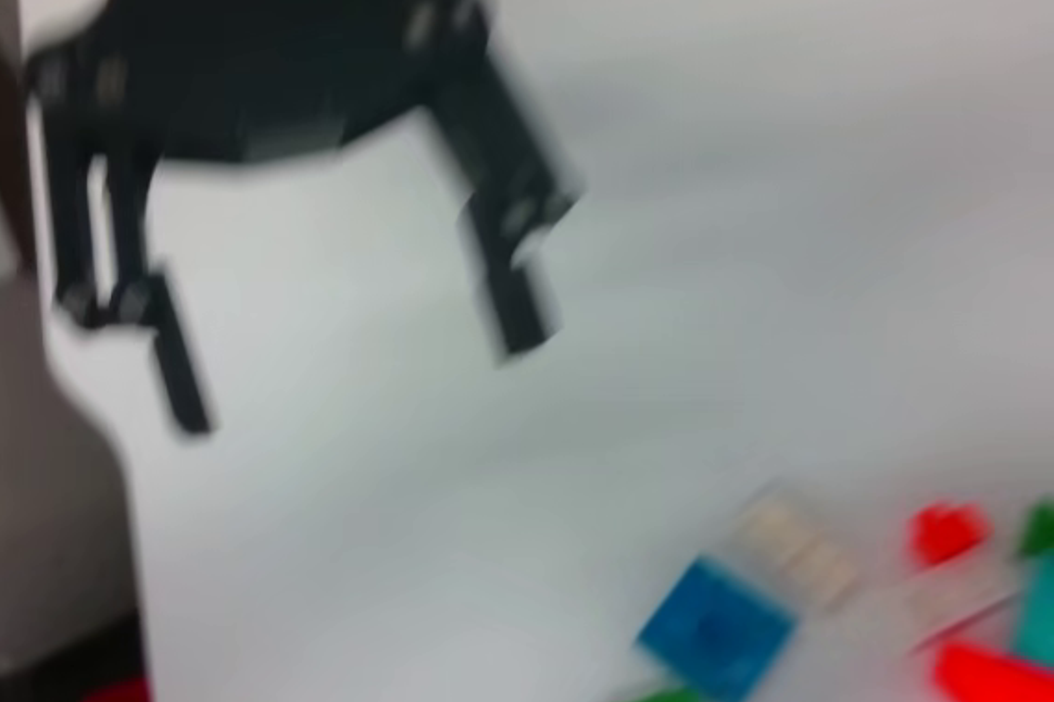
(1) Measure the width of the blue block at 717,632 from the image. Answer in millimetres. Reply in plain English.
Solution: The true width of the blue block at 717,632 is 32 millimetres.
